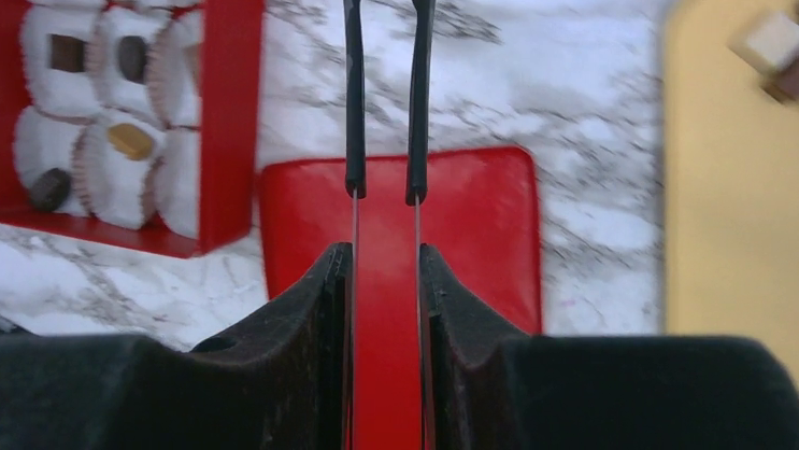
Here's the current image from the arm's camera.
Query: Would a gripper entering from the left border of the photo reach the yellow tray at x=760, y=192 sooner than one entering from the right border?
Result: no
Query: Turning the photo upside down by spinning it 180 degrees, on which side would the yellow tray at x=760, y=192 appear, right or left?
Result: left
